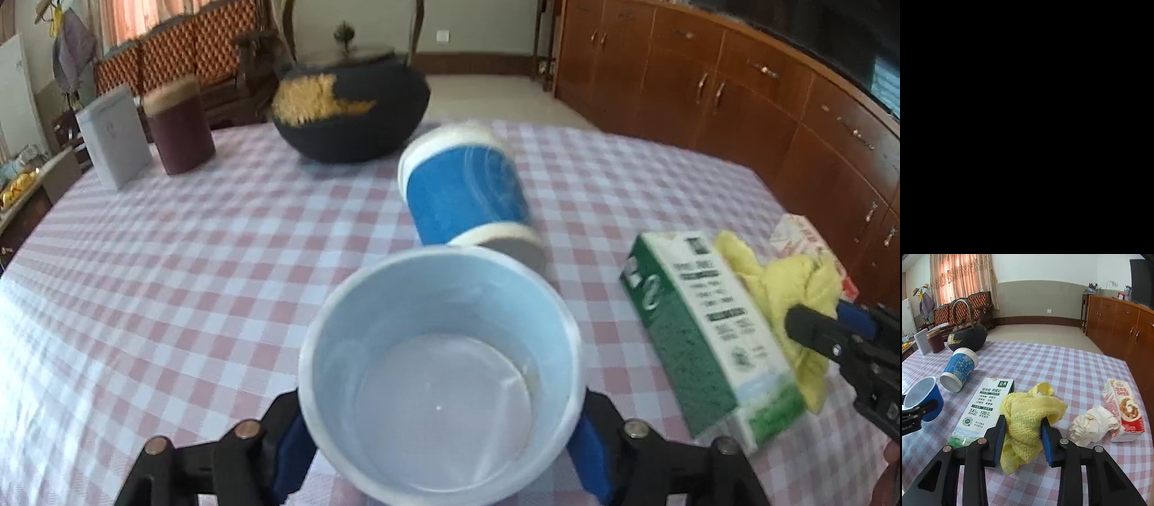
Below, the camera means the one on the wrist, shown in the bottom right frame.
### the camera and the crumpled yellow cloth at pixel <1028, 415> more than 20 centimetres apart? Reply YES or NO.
NO

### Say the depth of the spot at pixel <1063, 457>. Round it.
I'd estimate 6 centimetres.

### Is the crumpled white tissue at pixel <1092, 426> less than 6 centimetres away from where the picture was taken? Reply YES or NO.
NO

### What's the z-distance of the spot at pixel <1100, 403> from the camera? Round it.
18 centimetres from the camera.

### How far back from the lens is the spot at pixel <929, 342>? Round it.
Roughly 38 centimetres.

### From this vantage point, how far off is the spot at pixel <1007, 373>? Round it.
26 centimetres or so.

